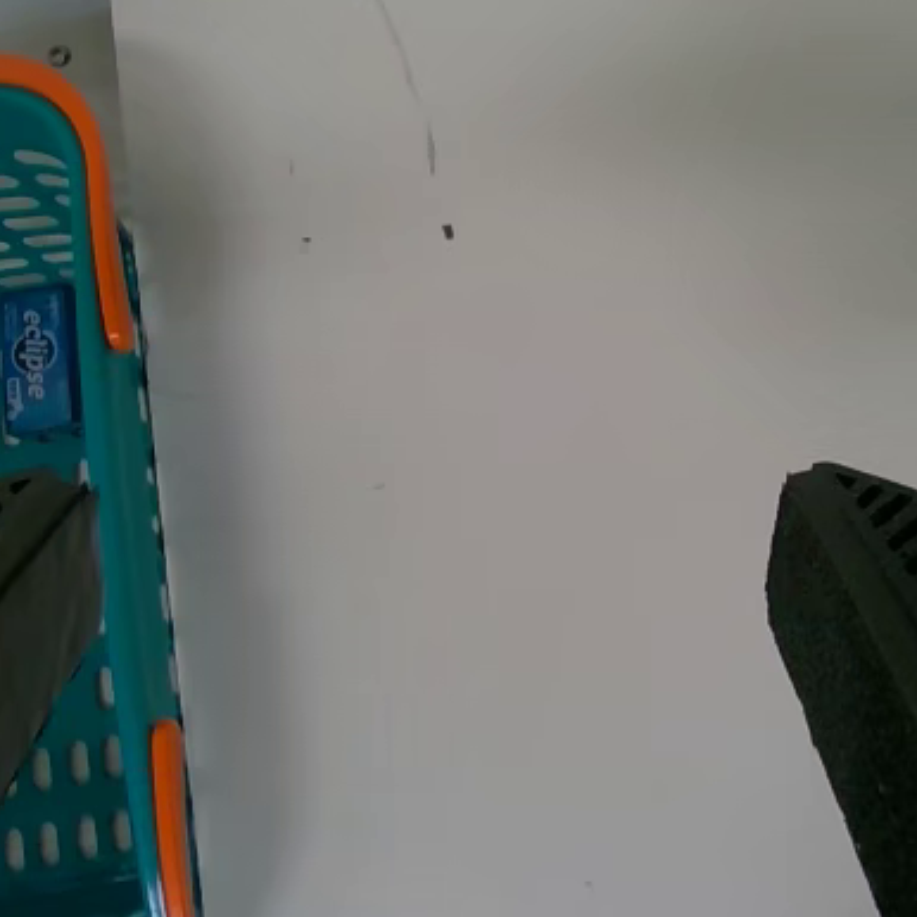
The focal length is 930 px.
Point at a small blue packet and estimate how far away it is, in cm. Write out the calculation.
Pixel: (41, 359)
Opposite edges: (35, 289), (44, 436)
Span in pixels = sqrt((44 - 35)^2 + (436 - 289)^2) = 147 px
Physical span ≈ 8.0 cm
Distance = focal length * physical span / span in pixels = 930 * 8.0 / 147 = 50.6 cm
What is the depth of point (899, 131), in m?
0.39
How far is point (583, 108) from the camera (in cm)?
38.8
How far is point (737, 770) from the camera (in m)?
0.34
